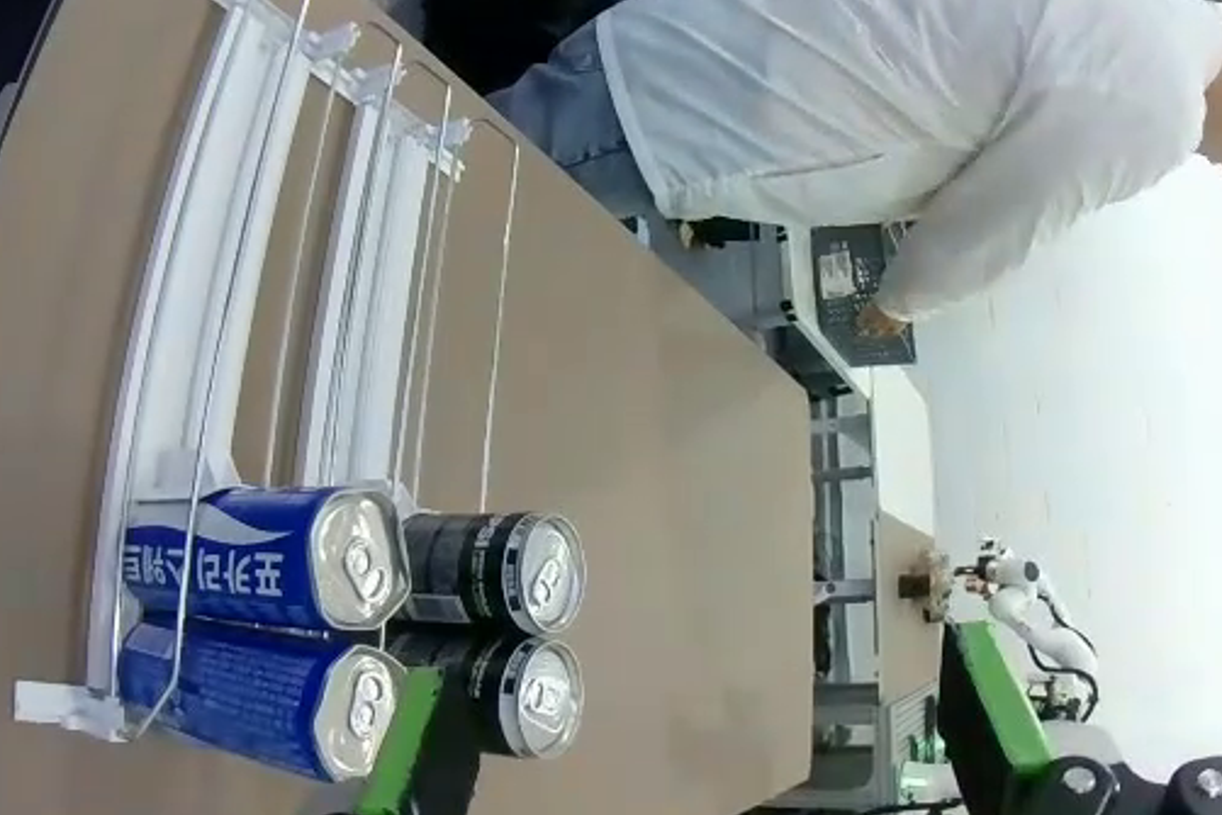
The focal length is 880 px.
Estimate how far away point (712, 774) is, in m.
0.909
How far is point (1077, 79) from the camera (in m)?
0.894
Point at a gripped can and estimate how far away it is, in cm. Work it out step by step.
Location: (483, 568)
Opposite edges: (494, 514), (494, 624)
Size in pixels = 624 - 514 = 110 px
True size: about 4.8 cm
Depth = focal length * true size / size in pixels = 880 * 4.8 / 110 = 38.4 cm
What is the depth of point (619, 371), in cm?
79.6
